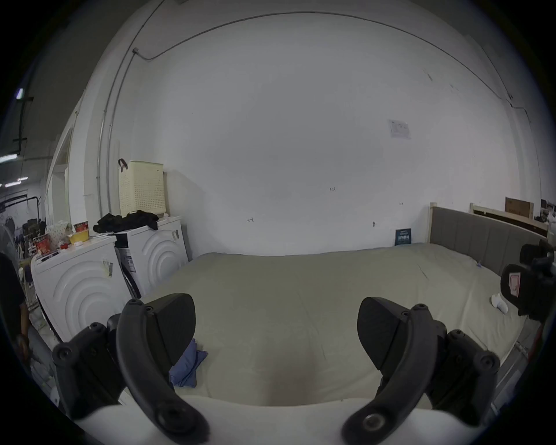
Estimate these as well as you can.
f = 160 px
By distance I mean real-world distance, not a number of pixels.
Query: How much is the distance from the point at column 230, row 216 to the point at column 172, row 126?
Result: approx. 1.098 m
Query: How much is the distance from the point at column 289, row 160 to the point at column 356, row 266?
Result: approx. 0.864 m
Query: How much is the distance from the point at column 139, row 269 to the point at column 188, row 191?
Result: approx. 0.791 m
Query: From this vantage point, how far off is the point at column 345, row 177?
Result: approx. 1.131 m
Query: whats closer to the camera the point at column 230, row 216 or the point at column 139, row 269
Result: the point at column 139, row 269
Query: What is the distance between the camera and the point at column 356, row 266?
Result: approx. 0.882 m
